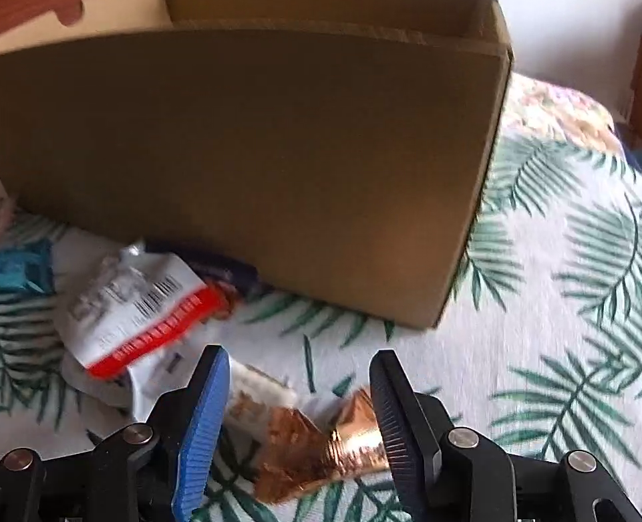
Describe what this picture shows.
A two-fingered gripper reaches towards a shiny copper-coloured wrapper on leaf-patterned fabric, with other packets and a brown cardboard box nearby.
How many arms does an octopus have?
An octopus has eight arms.
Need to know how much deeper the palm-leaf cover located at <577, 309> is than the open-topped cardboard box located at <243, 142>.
4.7 centimeters.
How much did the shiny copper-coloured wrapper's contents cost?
The photo can't tell the price.
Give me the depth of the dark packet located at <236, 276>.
17.0 centimeters.
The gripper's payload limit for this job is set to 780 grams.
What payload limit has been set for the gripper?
The payload limit is set to 780 grams.
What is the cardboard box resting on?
The cardboard box is resting on a white fabric with a green leaf print.
